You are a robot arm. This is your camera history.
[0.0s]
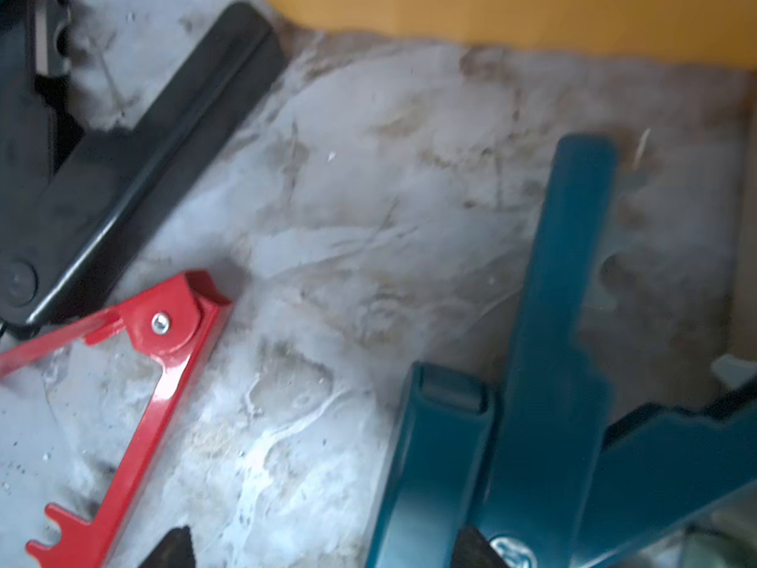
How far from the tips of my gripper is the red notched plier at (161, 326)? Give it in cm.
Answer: Around 9.2 cm.
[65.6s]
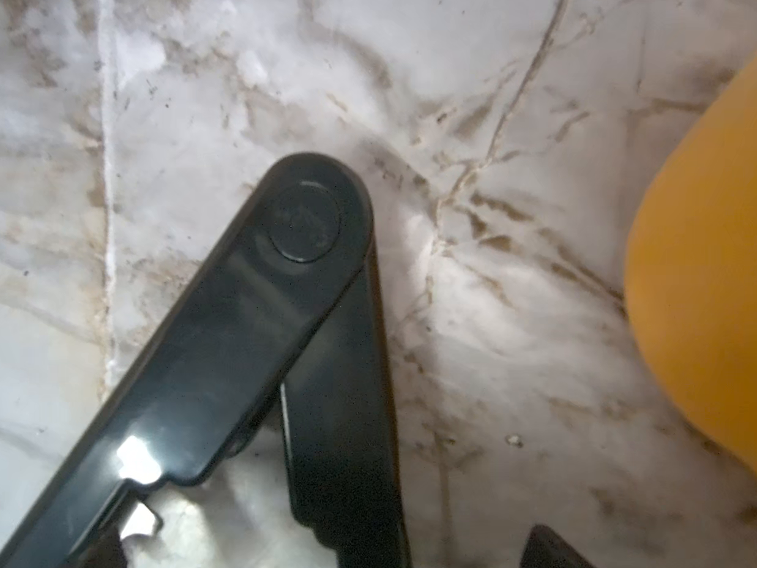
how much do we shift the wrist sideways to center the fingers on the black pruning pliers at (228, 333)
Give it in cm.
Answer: 2.3 cm to the left.
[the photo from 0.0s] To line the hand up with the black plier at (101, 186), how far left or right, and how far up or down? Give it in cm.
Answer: 8.3 cm to the left; 6.0 cm up.
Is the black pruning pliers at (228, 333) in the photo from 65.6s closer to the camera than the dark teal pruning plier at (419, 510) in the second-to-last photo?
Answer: Yes.
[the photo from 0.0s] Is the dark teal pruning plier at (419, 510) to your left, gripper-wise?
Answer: No.
